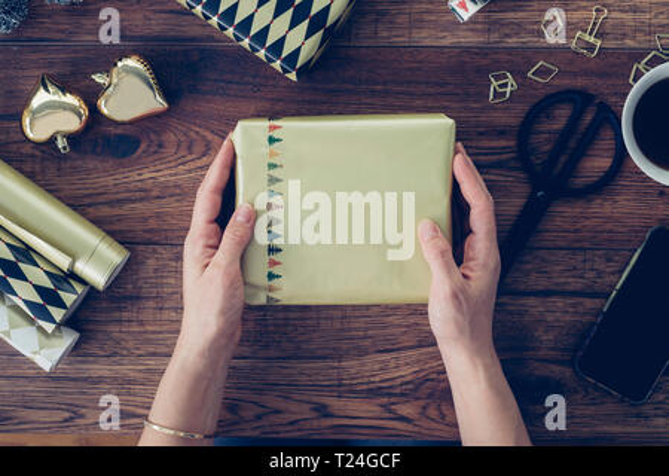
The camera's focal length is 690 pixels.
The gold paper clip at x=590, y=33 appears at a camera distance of sixty-two centimetres.
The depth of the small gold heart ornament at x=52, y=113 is sixty centimetres.
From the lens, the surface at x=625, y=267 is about sixty-three centimetres away.
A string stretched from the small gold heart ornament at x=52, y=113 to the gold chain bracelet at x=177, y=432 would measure twenty-nine centimetres.
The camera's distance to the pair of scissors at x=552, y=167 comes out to sixty-two centimetres.
